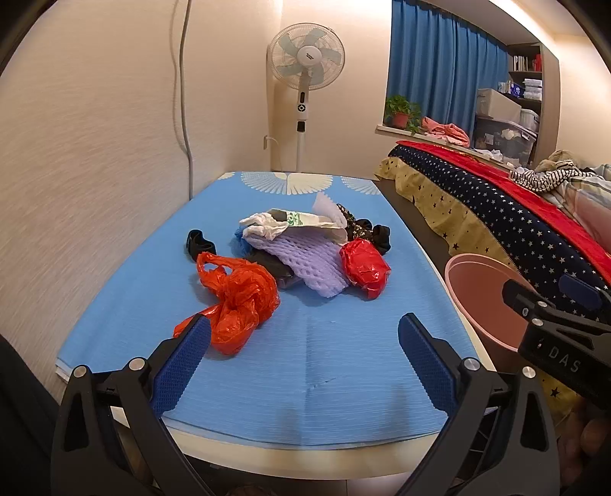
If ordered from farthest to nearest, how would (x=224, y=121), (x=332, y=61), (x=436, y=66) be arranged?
(x=436, y=66)
(x=332, y=61)
(x=224, y=121)

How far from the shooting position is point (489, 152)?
1.618m

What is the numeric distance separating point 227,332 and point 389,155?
128.3 centimetres

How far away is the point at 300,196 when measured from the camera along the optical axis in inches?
21.80

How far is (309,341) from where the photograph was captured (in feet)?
0.710

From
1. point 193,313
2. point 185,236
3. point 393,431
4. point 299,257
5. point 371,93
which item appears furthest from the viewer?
point 371,93

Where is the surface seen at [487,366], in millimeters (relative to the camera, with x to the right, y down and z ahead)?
(201, 130, 178)

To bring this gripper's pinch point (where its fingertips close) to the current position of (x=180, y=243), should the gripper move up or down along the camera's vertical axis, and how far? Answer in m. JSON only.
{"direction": "up", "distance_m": 0.044}

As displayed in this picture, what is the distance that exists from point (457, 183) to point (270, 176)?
56.2cm

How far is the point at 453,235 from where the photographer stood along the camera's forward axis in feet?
1.962

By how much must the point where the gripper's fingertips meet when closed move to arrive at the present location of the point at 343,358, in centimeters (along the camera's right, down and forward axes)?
(3.6, 6.7, 7.1)

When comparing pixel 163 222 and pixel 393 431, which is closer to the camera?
pixel 393 431

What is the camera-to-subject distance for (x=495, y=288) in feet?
1.229

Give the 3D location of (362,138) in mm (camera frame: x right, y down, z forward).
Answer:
(404, -795, 1527)

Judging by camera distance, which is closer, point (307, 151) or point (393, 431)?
point (393, 431)

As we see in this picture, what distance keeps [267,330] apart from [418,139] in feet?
5.925

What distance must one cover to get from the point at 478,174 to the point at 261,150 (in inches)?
42.60

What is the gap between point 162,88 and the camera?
0.276 meters

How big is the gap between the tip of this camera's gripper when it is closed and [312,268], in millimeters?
142

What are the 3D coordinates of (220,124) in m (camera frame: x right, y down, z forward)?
(-0.248, -0.362, 0.582)

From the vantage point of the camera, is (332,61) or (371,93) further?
(371,93)

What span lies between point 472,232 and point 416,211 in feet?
1.469

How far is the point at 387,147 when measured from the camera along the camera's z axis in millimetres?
1565

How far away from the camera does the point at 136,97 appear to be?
221mm

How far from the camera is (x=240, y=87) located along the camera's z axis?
2.196ft

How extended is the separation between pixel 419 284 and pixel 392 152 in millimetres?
1085

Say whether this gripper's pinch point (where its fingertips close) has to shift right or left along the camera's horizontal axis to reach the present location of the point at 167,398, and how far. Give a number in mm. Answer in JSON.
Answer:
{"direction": "left", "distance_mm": 49}
